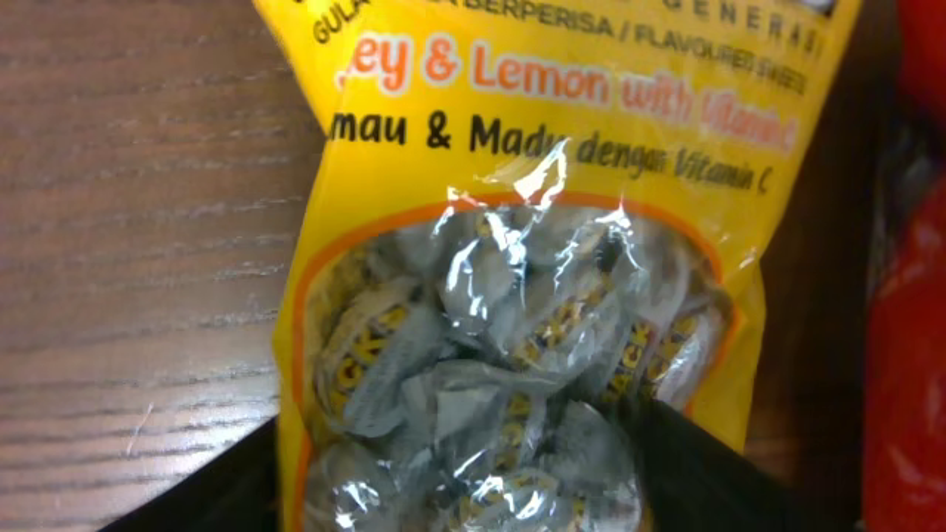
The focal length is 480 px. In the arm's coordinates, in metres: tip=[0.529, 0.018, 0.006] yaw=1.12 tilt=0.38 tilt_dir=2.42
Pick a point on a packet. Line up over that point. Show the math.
Packet: at (569, 135)
Going straight down, the gripper lands at: (467, 440)
Gap right in the image: about 0.012 m
Gap up in the image: about 0.056 m
Image right, in the arm's axes = (cos(yaw), sin(yaw)) = (cos(1.12), sin(1.12)) = (0.436, 0.900)
Image up, in the arm's axes = (-sin(yaw), cos(yaw)) = (-0.900, 0.436)
Move = gap right * image right + gap up * image up = 0.012 * (0.436, 0.900) + 0.056 * (-0.900, 0.436) = (-0.045, 0.035) m
New position = tip + move = (0.529, 0.018) + (-0.045, 0.035) = (0.484, 0.053) m
Length of the move = sqrt((-0.045)^2 + 0.035^2) = 0.057 m
Lined up already (within 0.02 m)? 0.057 >= 0.02, so no
